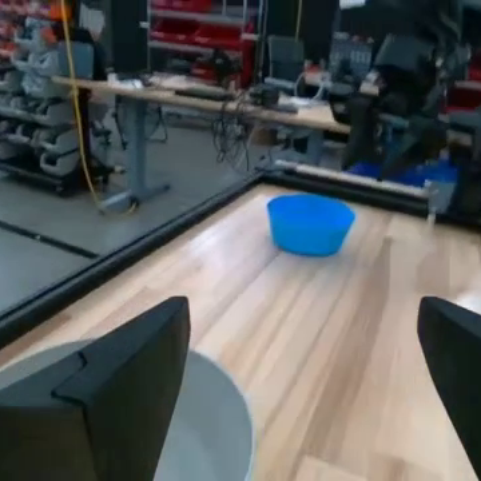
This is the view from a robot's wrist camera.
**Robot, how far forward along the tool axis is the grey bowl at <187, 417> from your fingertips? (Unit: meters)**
0.133

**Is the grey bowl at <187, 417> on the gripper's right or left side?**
left

